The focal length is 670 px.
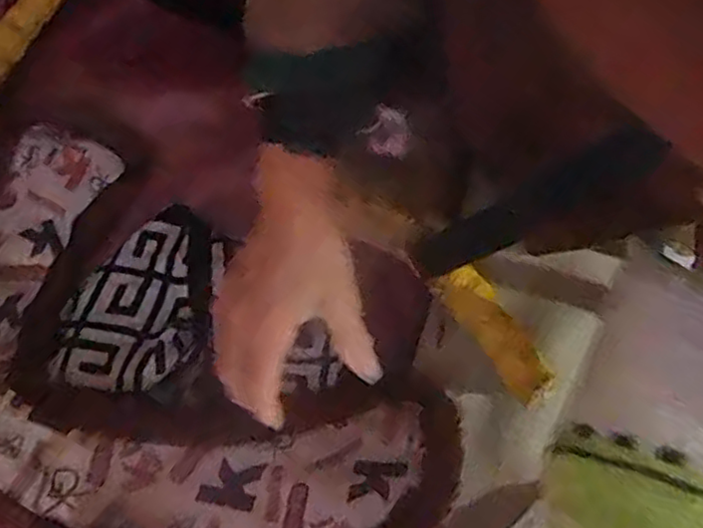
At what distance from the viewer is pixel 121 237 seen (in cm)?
55.8

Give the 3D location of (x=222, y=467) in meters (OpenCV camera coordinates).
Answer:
(-0.092, 0.141, 0.479)

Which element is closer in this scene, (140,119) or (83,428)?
(83,428)

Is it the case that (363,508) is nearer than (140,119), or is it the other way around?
(363,508)

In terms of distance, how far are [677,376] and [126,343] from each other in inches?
15.05

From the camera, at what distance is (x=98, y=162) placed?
0.561m

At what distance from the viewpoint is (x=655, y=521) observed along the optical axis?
1.095 feet

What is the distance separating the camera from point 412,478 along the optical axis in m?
0.471

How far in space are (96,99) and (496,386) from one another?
421 mm

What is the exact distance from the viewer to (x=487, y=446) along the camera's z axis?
515 mm

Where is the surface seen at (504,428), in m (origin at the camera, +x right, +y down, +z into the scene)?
(0.112, 0.121, 0.514)

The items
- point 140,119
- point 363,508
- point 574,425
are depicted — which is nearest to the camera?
point 574,425

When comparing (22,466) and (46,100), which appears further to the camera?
(46,100)

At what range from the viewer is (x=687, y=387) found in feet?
1.162

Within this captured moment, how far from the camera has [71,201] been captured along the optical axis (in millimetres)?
554

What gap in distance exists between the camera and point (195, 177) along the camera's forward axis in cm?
57.8

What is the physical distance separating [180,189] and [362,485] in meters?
0.285

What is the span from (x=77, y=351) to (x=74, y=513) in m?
0.118

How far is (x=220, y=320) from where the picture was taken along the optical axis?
0.397m

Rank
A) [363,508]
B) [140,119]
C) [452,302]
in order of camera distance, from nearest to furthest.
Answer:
[363,508] < [452,302] < [140,119]

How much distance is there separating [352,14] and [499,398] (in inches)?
12.40

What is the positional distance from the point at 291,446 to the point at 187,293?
0.145m

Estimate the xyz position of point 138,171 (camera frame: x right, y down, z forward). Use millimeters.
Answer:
(-185, -81, 571)
